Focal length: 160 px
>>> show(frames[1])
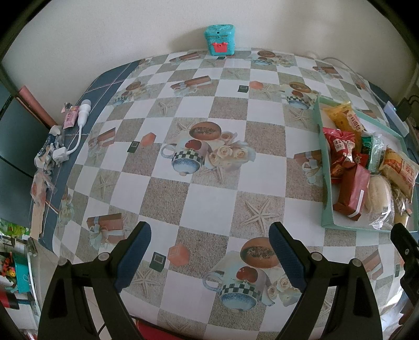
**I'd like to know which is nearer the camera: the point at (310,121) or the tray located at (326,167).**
The tray located at (326,167)

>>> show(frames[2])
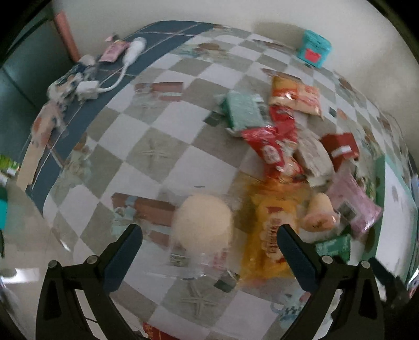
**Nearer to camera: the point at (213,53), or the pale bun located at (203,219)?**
The pale bun located at (203,219)

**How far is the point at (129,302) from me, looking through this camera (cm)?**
13.2 cm

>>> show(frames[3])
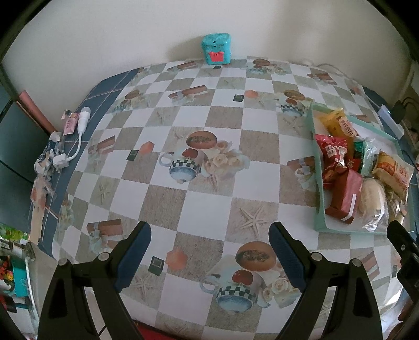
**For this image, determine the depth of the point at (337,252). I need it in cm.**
16.0 cm

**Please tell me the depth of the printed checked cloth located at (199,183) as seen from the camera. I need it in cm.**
23.9 cm

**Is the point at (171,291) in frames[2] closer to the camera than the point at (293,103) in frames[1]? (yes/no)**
Yes

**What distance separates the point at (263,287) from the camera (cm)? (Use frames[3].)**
16.3 cm

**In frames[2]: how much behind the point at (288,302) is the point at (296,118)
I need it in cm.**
8.0 cm

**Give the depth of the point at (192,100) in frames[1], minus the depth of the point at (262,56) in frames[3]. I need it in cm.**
-8.8 cm

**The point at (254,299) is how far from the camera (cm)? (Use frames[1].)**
15.3 cm

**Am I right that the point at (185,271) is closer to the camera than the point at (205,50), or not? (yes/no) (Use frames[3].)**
Yes

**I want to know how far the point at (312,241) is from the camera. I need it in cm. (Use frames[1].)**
16.9 cm

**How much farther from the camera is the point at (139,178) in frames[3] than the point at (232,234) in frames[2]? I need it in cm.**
9.4 cm

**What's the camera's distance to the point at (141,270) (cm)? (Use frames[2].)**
14.9 cm

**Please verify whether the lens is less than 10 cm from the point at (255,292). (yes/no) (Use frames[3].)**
No

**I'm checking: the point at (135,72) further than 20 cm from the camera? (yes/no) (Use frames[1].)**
Yes

